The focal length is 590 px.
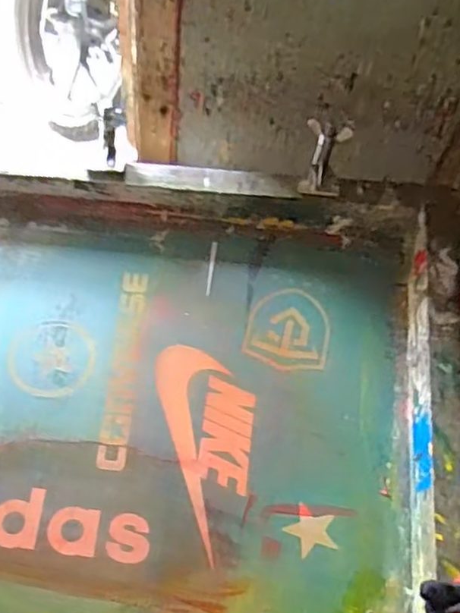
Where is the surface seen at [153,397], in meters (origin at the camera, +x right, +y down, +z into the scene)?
(-0.066, 0.080, 0.497)

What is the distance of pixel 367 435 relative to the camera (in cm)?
49.3

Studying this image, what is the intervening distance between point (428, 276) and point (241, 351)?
0.169m

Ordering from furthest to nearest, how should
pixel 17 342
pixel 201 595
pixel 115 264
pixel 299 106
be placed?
pixel 299 106 → pixel 115 264 → pixel 17 342 → pixel 201 595

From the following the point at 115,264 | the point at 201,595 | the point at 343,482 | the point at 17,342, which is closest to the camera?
the point at 201,595

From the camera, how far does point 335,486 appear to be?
1.526 ft

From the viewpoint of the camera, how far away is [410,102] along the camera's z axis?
686 millimetres

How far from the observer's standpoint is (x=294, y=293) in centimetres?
57.4

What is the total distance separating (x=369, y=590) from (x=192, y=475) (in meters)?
0.159

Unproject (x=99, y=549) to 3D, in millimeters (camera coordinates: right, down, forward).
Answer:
(-100, 187, 415)

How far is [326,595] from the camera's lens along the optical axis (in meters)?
0.415

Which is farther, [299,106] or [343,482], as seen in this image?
[299,106]

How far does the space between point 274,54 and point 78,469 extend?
44.6 cm

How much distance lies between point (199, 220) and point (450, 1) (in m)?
0.269

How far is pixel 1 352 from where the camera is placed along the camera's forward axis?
509mm

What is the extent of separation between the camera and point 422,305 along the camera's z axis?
0.540 m

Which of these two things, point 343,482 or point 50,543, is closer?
point 50,543

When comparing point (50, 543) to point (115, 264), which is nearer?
point (50, 543)

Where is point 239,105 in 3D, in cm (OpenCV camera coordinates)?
(0.2, -20.0, 70.2)

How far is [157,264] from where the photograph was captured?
58.0 centimetres

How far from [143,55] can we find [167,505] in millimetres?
461

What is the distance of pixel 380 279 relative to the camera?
58.9 cm

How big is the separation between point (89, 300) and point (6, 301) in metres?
0.077
